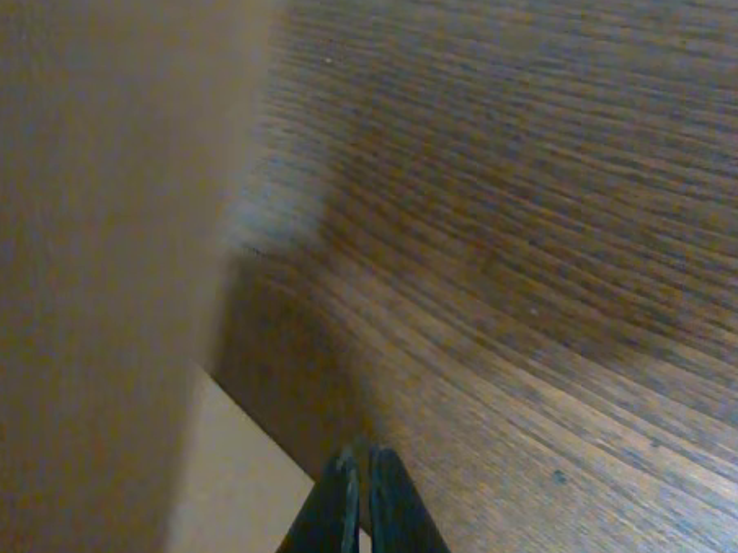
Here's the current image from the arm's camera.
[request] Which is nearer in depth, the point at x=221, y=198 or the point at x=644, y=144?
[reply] The point at x=644, y=144, by the look of it.
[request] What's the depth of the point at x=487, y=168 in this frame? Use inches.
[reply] 5.3 in from the camera.
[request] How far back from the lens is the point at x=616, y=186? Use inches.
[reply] About 4.6 in from the camera.
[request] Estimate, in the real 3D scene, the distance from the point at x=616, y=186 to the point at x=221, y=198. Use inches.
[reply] Roughly 4.0 in.
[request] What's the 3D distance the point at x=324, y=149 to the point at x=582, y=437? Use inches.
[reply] I get 4.4 in.
